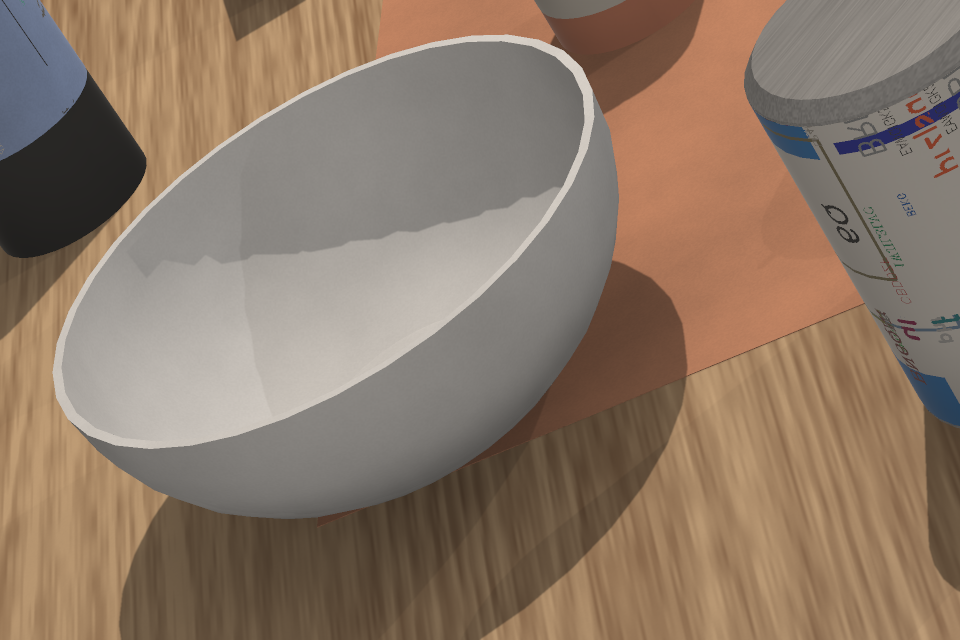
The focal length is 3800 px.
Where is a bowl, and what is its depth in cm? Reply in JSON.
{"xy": [351, 284], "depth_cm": 115.5}
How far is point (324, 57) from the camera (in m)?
1.33
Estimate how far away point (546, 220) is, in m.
1.02
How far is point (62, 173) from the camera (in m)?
1.30
